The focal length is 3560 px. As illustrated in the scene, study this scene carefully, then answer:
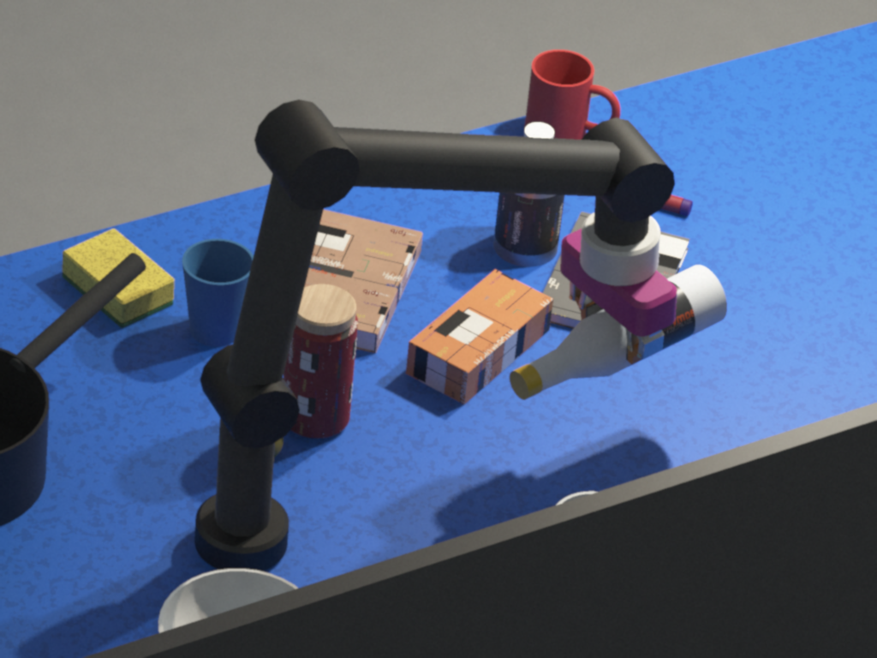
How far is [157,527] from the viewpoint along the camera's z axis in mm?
3365

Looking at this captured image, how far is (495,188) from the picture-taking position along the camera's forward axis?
3.19m

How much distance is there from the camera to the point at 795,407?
11.715 feet

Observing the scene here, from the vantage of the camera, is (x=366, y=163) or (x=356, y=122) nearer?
(x=366, y=163)

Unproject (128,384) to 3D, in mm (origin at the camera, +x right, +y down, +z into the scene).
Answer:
(-306, 55, 3518)

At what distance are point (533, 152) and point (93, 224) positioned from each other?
1608 millimetres

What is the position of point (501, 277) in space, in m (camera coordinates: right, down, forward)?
(0.064, -0.053, 3.624)

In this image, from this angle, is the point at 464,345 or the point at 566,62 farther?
the point at 566,62

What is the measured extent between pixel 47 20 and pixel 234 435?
195.9 cm

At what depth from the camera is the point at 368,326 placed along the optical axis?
140.73 inches

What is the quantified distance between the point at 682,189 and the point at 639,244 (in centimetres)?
52.9

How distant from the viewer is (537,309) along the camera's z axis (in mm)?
3589

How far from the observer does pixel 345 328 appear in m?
3.40

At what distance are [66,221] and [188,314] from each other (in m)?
1.17

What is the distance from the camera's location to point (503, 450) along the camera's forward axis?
348.7cm

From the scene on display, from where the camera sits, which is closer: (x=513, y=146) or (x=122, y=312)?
(x=513, y=146)

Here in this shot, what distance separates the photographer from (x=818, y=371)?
142.38 inches

